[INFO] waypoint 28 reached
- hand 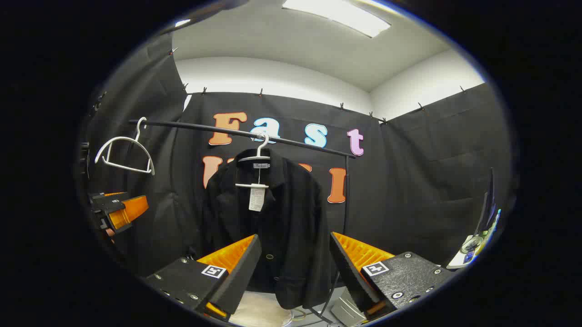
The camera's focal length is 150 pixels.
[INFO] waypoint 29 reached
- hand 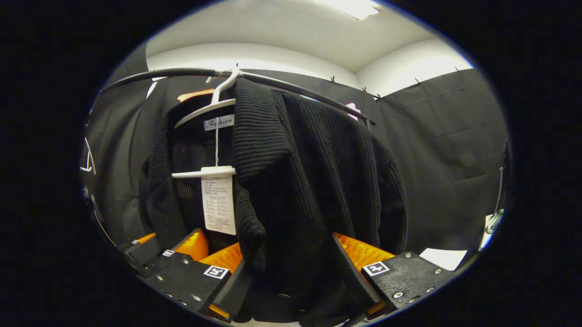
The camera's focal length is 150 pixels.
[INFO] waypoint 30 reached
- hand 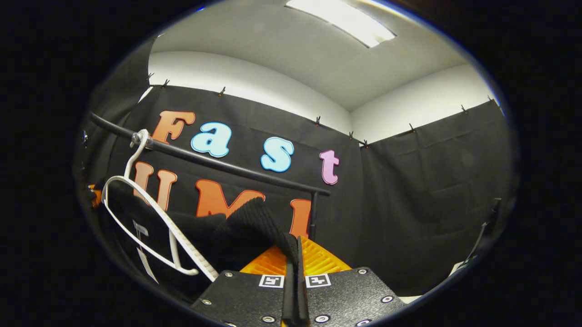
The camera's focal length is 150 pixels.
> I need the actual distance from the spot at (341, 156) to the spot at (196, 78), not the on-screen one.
Just about 177.7 centimetres.
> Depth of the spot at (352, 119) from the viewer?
Depth: 200.6 centimetres.
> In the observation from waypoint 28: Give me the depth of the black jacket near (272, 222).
The black jacket near (272, 222) sits about 37.3 centimetres away.
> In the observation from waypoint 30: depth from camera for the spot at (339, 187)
It's 101.6 centimetres away.
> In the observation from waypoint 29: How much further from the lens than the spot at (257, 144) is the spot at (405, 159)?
86.5 centimetres behind.
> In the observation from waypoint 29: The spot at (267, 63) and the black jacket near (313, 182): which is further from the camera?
My answer is the spot at (267, 63).
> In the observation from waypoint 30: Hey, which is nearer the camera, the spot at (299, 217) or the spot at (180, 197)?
The spot at (180, 197), by the look of it.
